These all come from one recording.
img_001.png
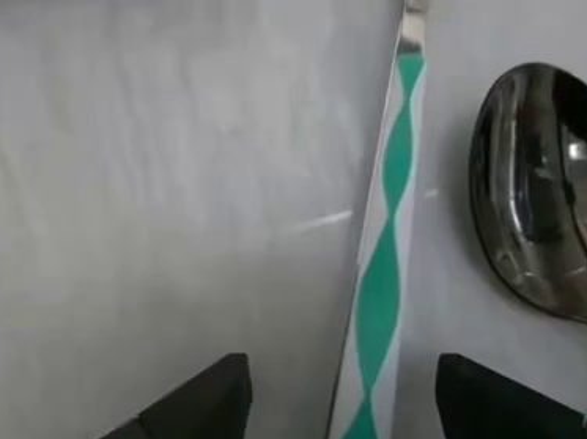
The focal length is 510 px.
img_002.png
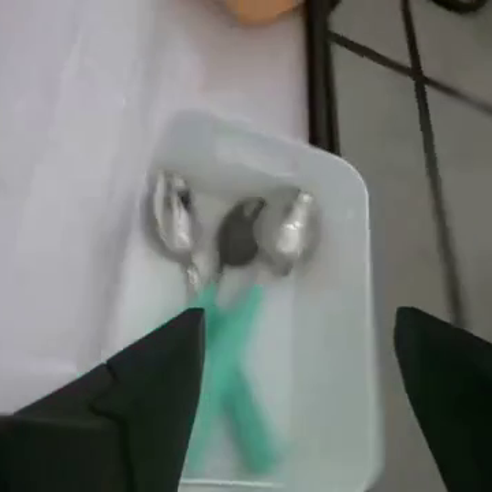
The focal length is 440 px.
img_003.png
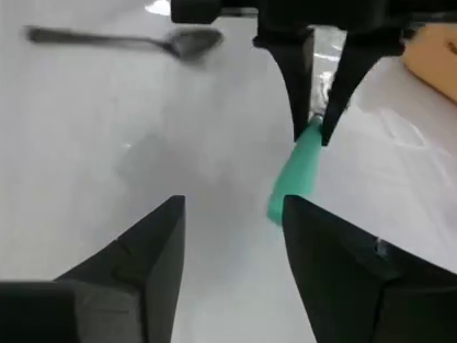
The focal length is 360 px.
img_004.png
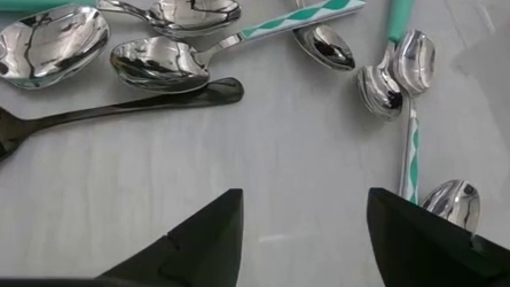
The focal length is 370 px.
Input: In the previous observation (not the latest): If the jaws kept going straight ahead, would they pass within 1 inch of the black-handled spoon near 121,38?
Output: No.
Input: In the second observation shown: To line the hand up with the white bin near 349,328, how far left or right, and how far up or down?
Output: 1.7 inches right, 3.1 inches down.
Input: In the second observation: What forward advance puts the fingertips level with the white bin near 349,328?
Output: 5.1 inches.
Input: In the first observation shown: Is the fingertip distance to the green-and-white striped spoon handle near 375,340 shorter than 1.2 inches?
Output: Yes.
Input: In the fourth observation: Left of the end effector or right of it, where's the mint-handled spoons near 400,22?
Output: Right.
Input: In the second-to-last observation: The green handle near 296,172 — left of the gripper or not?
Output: No.
